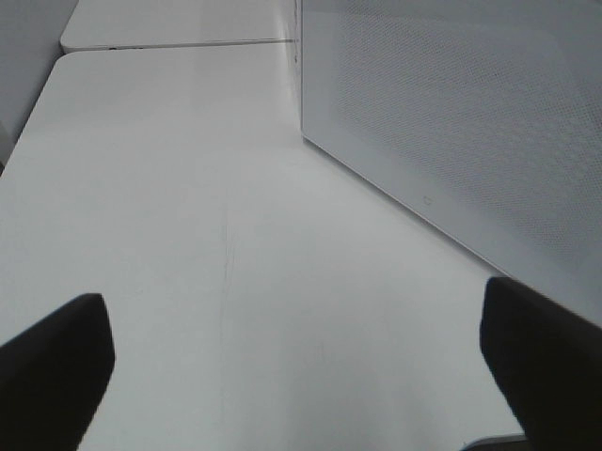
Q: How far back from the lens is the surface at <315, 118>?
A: 50.8 cm, roughly.
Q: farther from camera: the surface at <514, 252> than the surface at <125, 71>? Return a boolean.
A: False
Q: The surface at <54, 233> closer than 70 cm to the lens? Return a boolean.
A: True
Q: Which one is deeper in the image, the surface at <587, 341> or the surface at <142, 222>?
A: My answer is the surface at <142, 222>.
